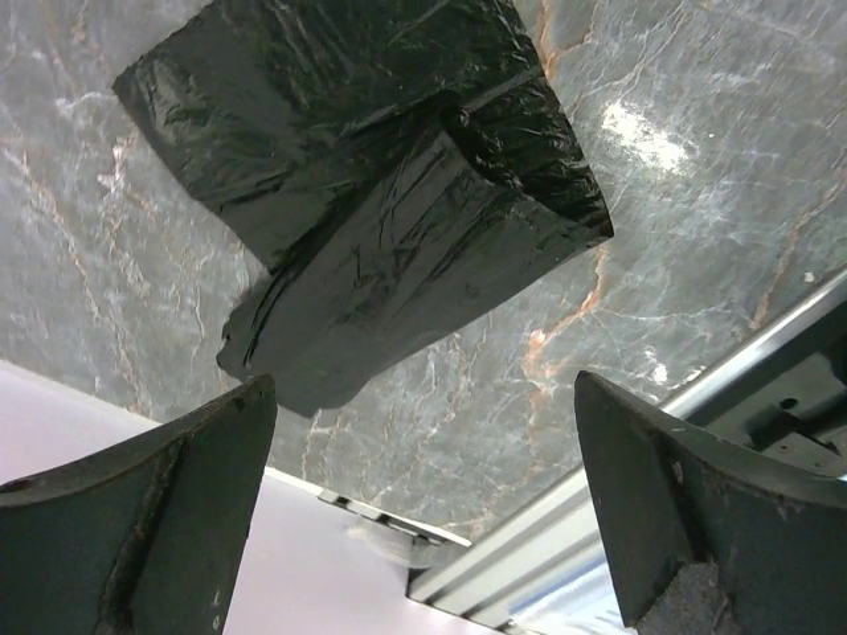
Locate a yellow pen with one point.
The camera can't see the yellow pen from here.

Which way should I jog the tool to line it up with the metal rail seen at (741, 384), left or right?
To line up with the metal rail seen at (741, 384), the gripper must shift right.

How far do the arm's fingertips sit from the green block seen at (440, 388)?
No green block in view, so I can't say.

